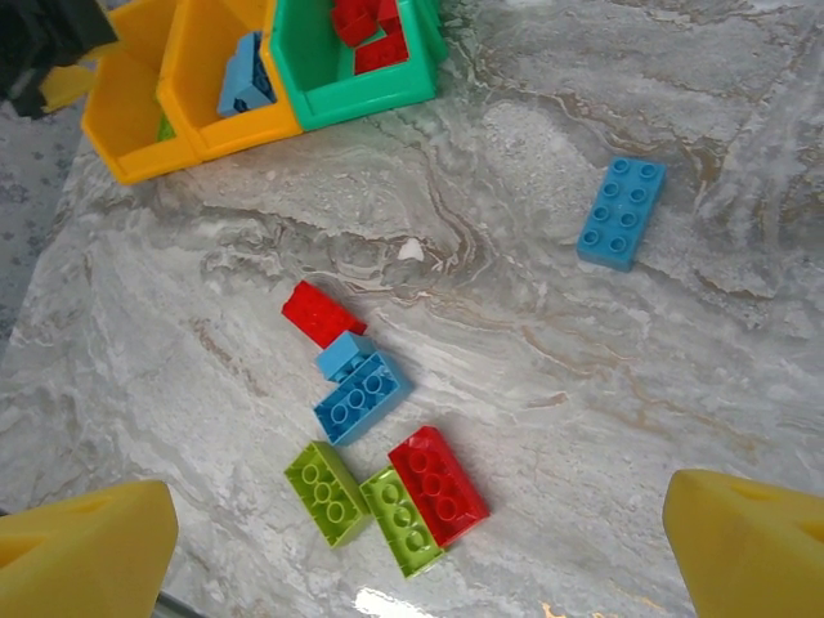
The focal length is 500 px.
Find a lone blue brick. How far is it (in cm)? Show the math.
Pixel: (622, 213)
Edge pixels: (600, 265), (640, 160)
Apparent size = √((640 - 600)² + (265 - 160)²) = 112 px
Physical size ≈ 6.7 cm
Distance = focal length · physical size / apparent size = 500 · 6.7 / 112 = 29.9 cm
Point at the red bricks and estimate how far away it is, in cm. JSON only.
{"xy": [383, 53], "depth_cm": 40.8}
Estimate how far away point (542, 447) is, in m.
0.299
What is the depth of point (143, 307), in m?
0.500
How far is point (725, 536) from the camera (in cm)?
7.7
